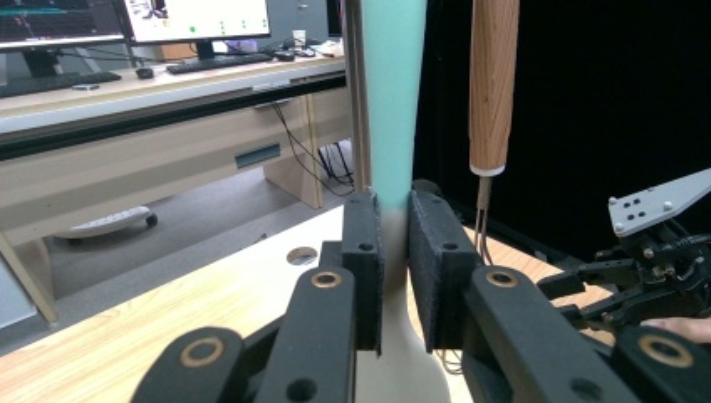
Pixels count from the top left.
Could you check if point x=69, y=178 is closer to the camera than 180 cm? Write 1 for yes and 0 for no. 1
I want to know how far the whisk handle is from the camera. About 14.5 cm.
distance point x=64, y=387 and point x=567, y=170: About 117.8 cm.
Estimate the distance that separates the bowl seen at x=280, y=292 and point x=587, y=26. Not in the image.
